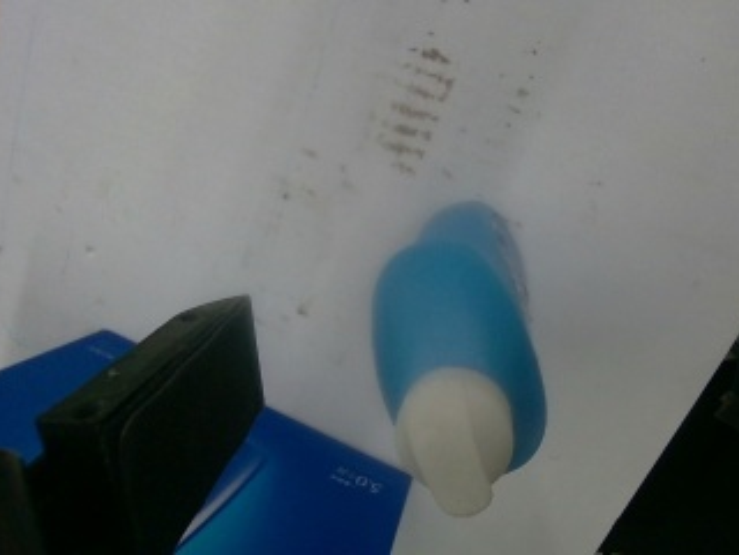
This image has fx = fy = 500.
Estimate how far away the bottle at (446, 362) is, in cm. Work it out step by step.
True size ≈ 5.0 cm
Edge pixels: (380, 374), (532, 347)
Size in pixels = √((532 - 380)² + (374 - 347)²) = 154 px
Depth = focal length × true size / size in pixels = 500 × 5.0 / 154 = 16.2 cm
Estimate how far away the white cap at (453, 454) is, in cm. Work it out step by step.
True size ≈ 3.8 cm
Edge pixels: (453, 368), (453, 514)
Size in pixels = 514 - 368 = 146 px
Depth = focal length × true size / size in pixels = 500 × 3.8 / 146 = 13.0 cm
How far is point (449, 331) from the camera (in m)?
0.152
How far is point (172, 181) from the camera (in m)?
0.324
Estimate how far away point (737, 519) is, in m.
0.339
